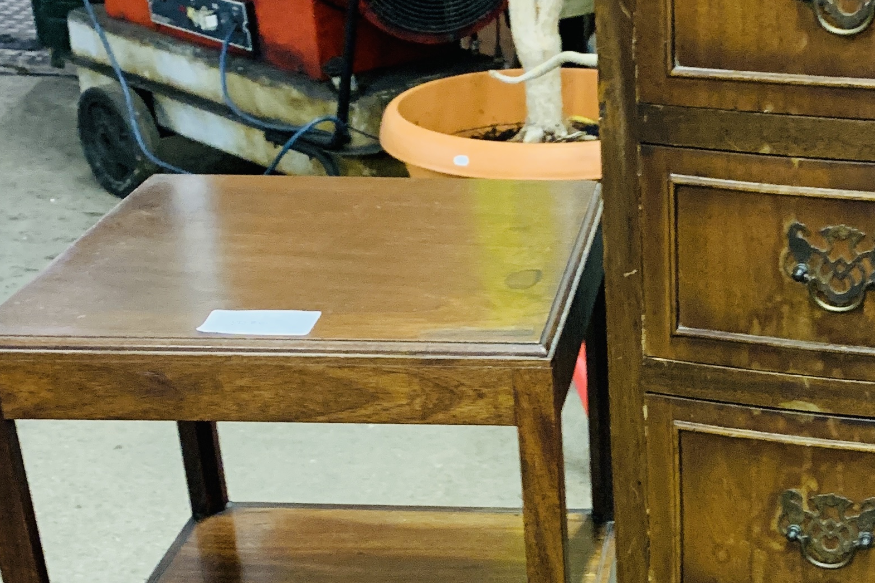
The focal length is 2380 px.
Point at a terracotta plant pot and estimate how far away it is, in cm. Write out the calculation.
Pixel: (480, 111)
Edge pixels: (381, 126), (594, 122)
Span in the image = √((594 − 381)² + (126 − 122)²) = 213 px
Real span ≈ 27.9 cm
Depth = focal length × real span ÷ span in the image = 2380 × 27.9 ÷ 213 = 311.7 cm
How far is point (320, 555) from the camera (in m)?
2.007
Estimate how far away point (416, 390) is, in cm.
166.0
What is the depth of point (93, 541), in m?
3.044
